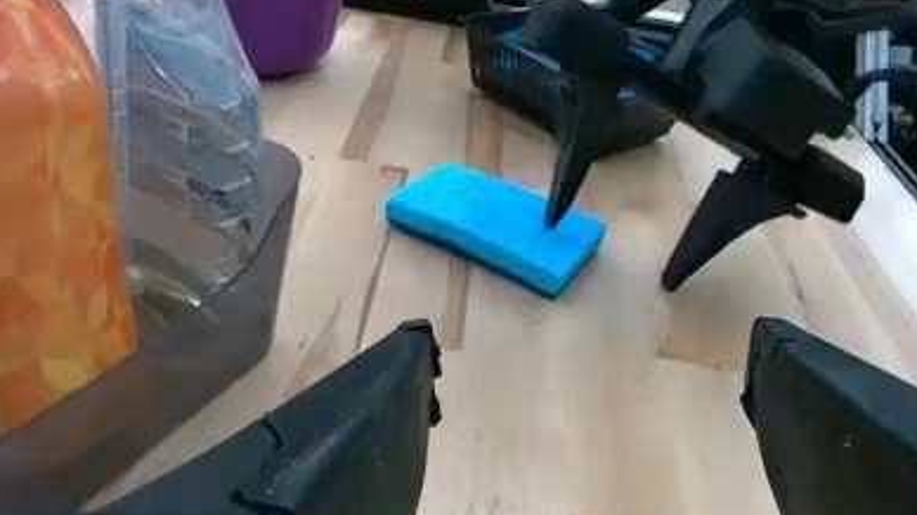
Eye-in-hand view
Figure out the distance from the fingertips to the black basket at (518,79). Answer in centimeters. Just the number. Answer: 44.4
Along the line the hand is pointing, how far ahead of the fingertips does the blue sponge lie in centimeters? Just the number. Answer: 28.1
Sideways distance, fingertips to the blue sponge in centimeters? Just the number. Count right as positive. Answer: -3.7
